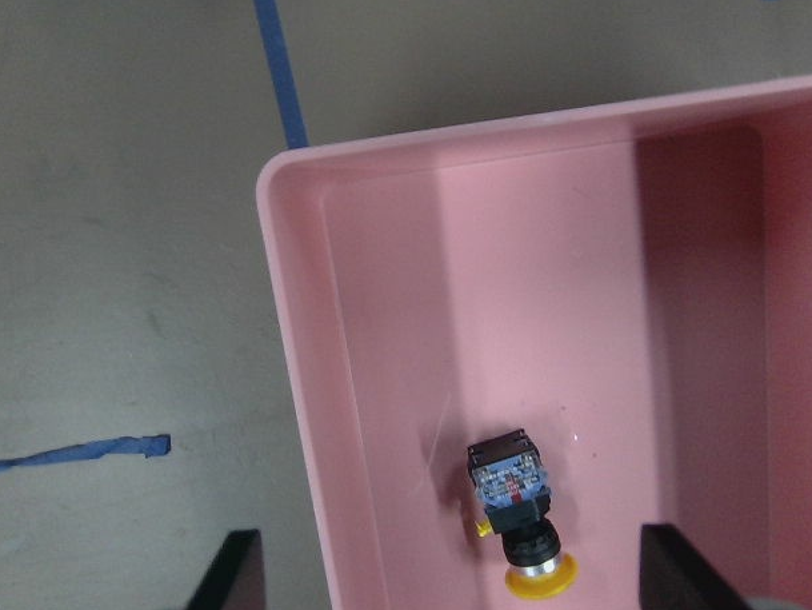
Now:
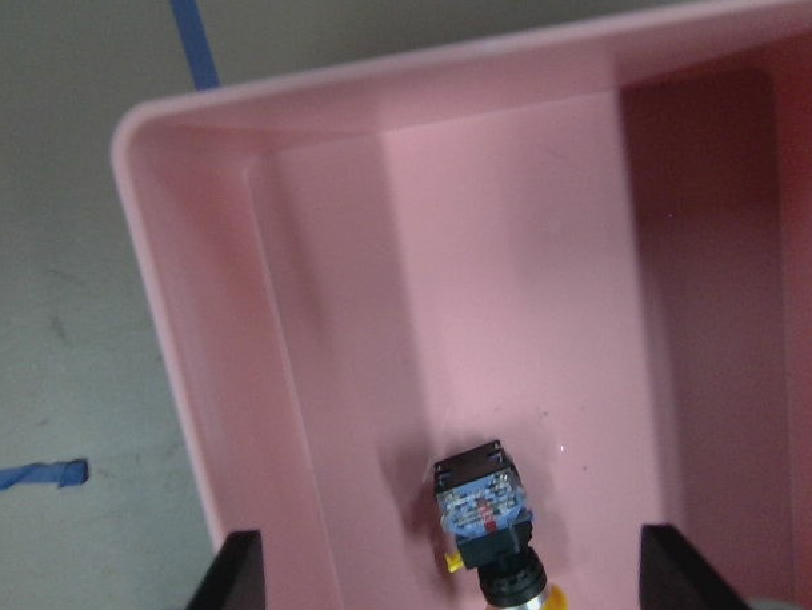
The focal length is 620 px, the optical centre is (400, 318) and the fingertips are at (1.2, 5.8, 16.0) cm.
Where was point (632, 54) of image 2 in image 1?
[649, 118]
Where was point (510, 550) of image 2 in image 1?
[531, 519]
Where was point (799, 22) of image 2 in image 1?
[782, 102]
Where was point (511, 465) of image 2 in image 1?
[534, 448]
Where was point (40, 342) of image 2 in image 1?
[136, 334]
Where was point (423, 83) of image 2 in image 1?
[483, 137]
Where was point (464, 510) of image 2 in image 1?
[495, 484]
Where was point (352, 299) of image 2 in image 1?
[404, 305]
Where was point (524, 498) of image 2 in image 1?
[545, 476]
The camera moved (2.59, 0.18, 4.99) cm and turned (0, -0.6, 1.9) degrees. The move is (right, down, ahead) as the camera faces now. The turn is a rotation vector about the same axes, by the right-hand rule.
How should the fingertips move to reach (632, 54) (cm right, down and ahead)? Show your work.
In image 1: (649, 118)
Lens distortion: small
With the camera's turn undone = (649, 118) rotated by (0, 0.6, -1.9) degrees = (650, 109)
Parallax in y = 109 − 54 = 55 px
Pixels from centre = 109 − 318 = -209 px
Depth = (focal length × move down − pixels from centre × move ahead) / parallax = (620 × 0.18 − (-209) × 4.99) / 55 = (111.6 − (-1042.91)) / 55 = 1154.51 / 55 = 21.0 cm
Right of the camera = (x − centre x) × depth / focal length = (632 − 400) × 21.0 / 620 = 7.9 cm
Down from the camera = (y − centre y) × depth / focal length = (54 − 318) × 21.0 / 620 = -8.9 cm
Offset = (right, down, depth) − fingertips = (7.9, -8.9, 21.0) − (1.2, 5.8, 16.0) = (6.7, -14.7, 5.0) cm
Between the fingers? no
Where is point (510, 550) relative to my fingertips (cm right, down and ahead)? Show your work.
In image 1: (531, 519)
Lens distortion: small
With the camera's turn undone = (531, 519) rotated by (0, 0.6, -1.9) degrees = (544, 515)
Parallax in y = 515 − 550 = -35 px
Pixels from centre = 515 − 318 = 197 px
Depth = (focal length × move down − pixels from centre × move ahead) / parallax = (620 × 0.18 − 197 × 4.99) / (-35) = (111.6 − 983.03) / (-35) = -871.43 / (-35) = 24.9 cm
Right of the camera = (x − centre x) × depth / focal length = (510 − 400) × 24.9 / 620 = 4.4 cm
Down from the camera = (y − centre y) × depth / focal length = (550 − 318) × 24.9 / 620 = 9.3 cm
Offset = (right, down, depth) − fingertips = (4.4, 9.3, 24.9) − (1.2, 5.8, 16.0) = (3.2, 3.5, 8.9) cm
Between the fingers? no
